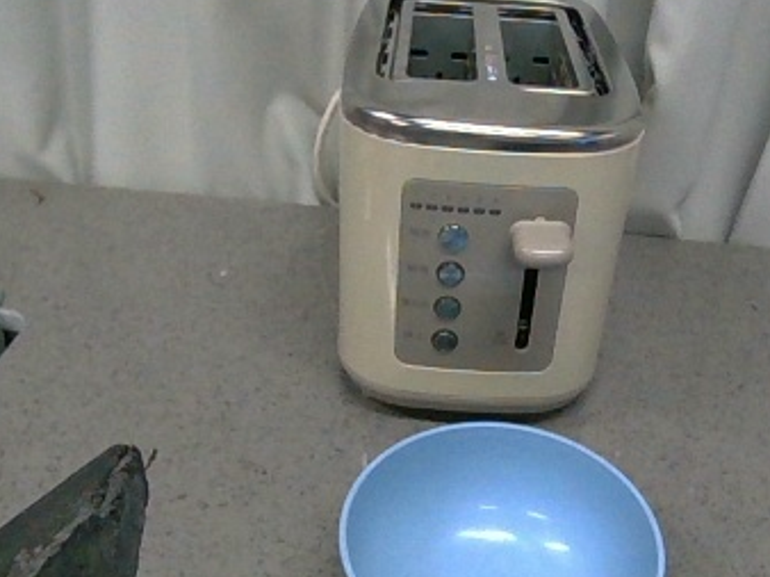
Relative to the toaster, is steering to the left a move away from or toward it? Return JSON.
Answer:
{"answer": "away from"}
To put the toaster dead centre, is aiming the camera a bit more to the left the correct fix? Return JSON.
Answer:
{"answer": "no"}
